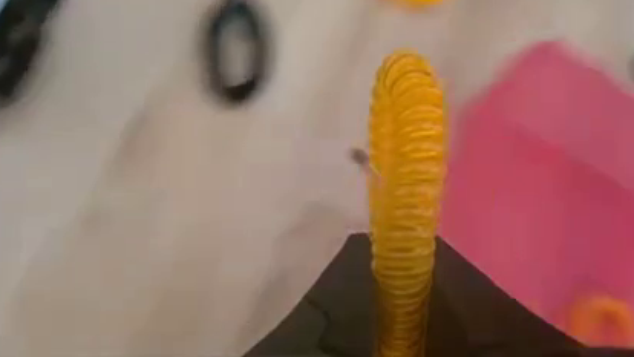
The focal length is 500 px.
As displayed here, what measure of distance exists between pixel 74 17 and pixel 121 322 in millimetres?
151

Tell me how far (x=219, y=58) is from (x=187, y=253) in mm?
103

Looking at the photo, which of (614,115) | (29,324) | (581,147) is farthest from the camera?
(581,147)

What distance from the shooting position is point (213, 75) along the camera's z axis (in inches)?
10.37

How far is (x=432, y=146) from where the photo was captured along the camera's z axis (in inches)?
3.14

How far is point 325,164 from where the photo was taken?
27.4 centimetres

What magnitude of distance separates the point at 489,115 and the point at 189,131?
18.4 centimetres

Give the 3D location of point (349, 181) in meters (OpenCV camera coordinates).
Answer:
(0.019, 0.002, 0.276)

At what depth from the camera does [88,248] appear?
23.3 cm

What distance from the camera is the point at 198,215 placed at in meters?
0.249

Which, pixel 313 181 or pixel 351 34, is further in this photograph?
pixel 351 34

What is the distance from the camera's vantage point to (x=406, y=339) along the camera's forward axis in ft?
0.272

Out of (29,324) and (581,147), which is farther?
(581,147)

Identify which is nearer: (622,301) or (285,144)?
(285,144)

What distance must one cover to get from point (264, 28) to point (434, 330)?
23.4 cm

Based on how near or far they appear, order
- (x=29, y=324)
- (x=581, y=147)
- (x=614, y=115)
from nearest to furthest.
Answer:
(x=29, y=324) → (x=614, y=115) → (x=581, y=147)

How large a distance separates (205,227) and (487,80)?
20.2cm

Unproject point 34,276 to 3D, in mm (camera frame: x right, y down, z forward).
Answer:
(-126, 44, 226)

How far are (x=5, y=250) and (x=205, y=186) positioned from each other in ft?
0.299

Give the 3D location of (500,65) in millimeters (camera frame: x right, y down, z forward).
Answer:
(123, -76, 325)

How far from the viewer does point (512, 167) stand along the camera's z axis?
1.019ft

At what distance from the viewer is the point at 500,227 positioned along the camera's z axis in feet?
0.987

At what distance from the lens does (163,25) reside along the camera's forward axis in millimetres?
262
